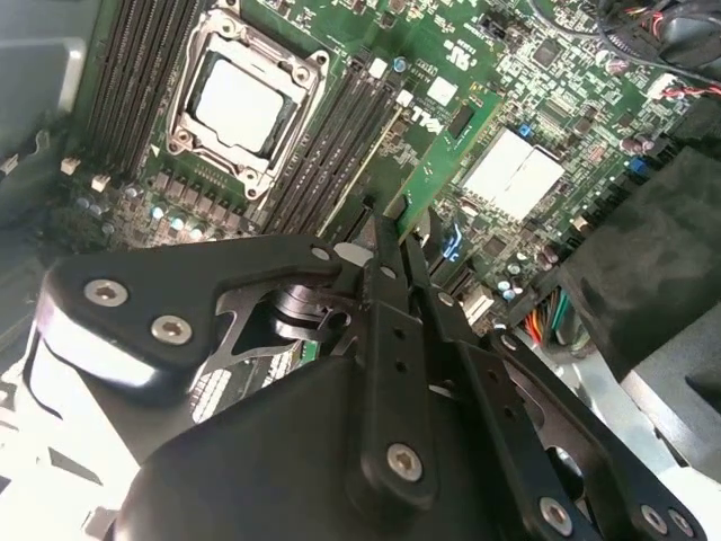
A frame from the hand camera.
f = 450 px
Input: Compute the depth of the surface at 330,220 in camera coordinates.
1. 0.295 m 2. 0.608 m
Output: 1.
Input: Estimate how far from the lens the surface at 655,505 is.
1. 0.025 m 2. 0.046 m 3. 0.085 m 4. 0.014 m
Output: 3.
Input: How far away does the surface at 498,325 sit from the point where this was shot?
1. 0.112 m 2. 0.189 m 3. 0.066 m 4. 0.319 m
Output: 4.
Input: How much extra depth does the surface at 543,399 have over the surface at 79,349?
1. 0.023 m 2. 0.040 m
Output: 2.
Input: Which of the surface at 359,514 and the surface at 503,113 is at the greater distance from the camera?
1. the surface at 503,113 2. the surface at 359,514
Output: 1.
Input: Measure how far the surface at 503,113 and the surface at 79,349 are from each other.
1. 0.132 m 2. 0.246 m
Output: 2.
